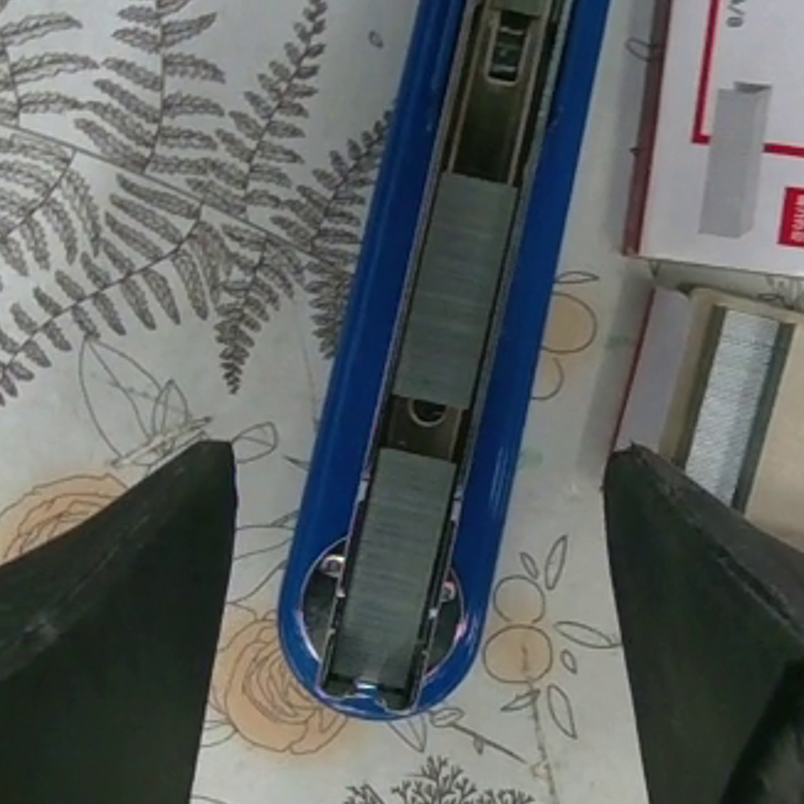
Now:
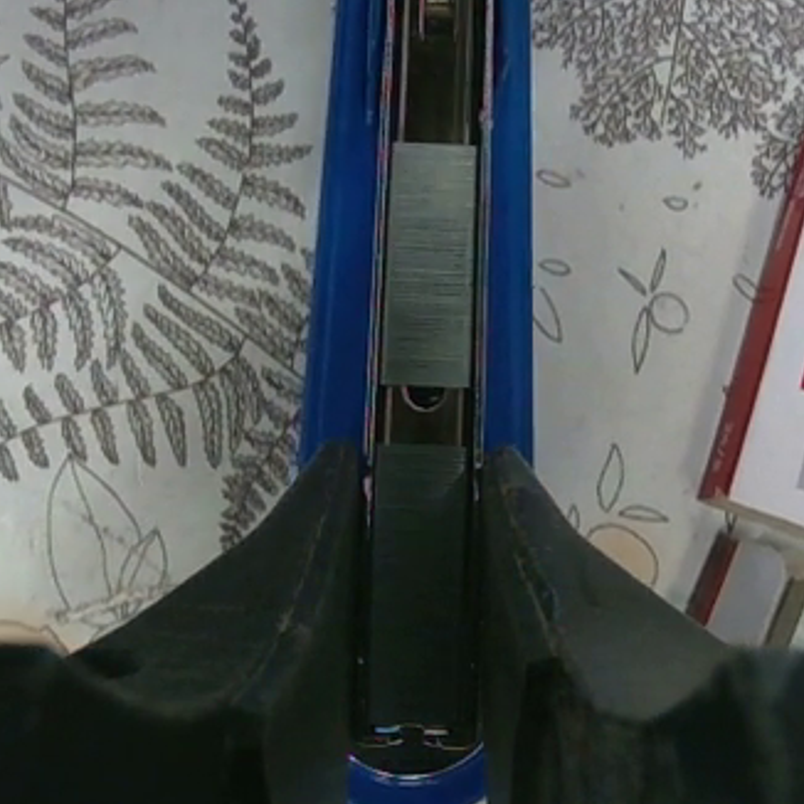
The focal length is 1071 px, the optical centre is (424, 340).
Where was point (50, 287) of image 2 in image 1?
[27, 199]
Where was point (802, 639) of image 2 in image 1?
[730, 360]
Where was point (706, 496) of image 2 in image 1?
[626, 253]
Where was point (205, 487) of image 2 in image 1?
[201, 336]
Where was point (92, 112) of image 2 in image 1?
[15, 30]
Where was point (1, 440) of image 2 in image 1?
[27, 336]
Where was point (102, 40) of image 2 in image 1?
out of view
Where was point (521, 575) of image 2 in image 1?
on the gripper
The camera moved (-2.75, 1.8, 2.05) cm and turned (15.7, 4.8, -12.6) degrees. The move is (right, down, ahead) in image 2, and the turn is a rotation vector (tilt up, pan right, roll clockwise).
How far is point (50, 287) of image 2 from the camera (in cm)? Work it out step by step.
In image 1: (27, 199)
Lens distortion: small
Corrected for the turn = (27, 199) rotated by (-15.7, -4.8, 12.6) degrees = (-65, 396)
Parallax in x = -65 − 50 = -115 px
Pixels from centre = -65 − 424 = -489 px
Depth = (focal length × move right − pixels from centre × move ahead) ÷ parallax = (1071 × (-2.75) − (-489) × 2.05) ÷ (-115) = (-2945.25 − (-1002.45)) ÷ (-115) = -1942.8 ÷ (-115) = 16.9 cm
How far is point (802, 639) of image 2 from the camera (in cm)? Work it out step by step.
In image 1: (730, 360)
Lens distortion: small
Corrected for the turn = (730, 360) rotated by (-15.7, -4.8, 12.6) degrees = (603, 717)
Parallax in x = 603 − 802 = -199 px
Pixels from centre = 603 − 424 = 179 px
Depth = (focal length × move right − pixels from centre × move ahead) ÷ parallax = (1071 × (-2.75) − 179 × 2.05) ÷ (-199) = (-2945.25 − 366.95) ÷ (-199) = -3312.2 ÷ (-199) = 16.6 cm
